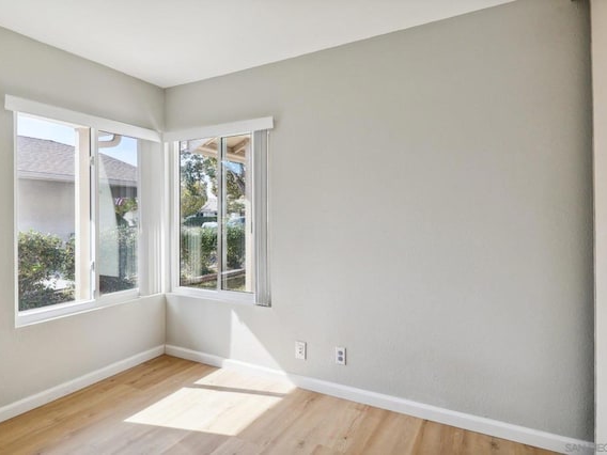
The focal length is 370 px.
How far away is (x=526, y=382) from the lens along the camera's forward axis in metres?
2.19

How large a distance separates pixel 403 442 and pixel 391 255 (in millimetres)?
1149

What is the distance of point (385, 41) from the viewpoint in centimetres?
257

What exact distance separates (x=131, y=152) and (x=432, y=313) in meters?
2.90

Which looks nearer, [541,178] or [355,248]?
[541,178]

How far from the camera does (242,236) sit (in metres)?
3.30

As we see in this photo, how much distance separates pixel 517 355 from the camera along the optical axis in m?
2.21

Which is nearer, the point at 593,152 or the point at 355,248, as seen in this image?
the point at 593,152

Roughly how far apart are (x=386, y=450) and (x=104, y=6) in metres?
3.10

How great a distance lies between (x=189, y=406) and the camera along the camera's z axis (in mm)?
2637

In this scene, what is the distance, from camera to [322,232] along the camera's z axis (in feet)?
9.27

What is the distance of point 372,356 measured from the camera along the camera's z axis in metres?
2.65

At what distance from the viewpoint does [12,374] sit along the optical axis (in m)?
2.49

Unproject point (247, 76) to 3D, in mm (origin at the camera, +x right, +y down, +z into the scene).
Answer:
(-476, -1285, 3141)

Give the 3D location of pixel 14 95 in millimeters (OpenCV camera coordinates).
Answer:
(-1957, -893, 2503)

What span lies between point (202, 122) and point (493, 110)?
2.39 meters

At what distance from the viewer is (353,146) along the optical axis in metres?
2.69

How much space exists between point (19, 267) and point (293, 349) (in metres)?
2.08

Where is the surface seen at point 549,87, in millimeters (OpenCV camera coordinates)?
(1407, -802, 2109)

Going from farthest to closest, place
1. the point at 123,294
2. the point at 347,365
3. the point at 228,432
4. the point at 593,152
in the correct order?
the point at 123,294, the point at 347,365, the point at 228,432, the point at 593,152

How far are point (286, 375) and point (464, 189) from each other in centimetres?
195

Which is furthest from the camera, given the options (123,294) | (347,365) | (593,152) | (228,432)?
(123,294)

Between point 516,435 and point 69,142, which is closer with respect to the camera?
point 516,435
